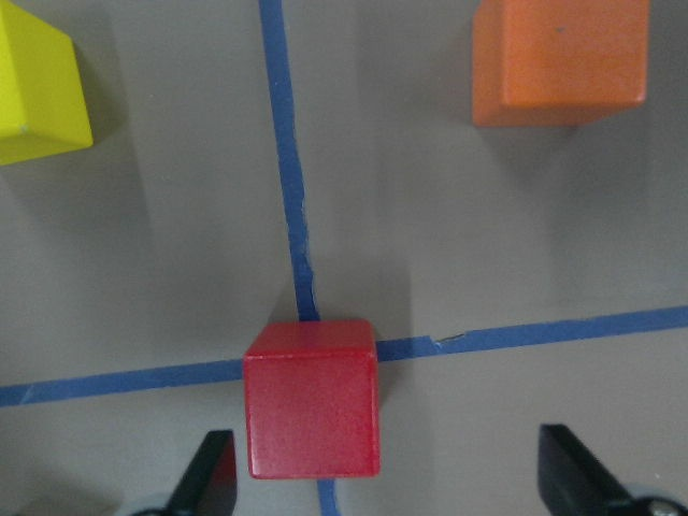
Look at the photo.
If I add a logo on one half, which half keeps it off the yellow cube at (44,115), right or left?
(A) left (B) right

(B)

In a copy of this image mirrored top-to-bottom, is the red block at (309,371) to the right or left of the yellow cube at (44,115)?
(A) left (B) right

(B)

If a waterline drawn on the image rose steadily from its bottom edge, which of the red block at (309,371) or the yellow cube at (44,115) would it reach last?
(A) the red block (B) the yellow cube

(B)

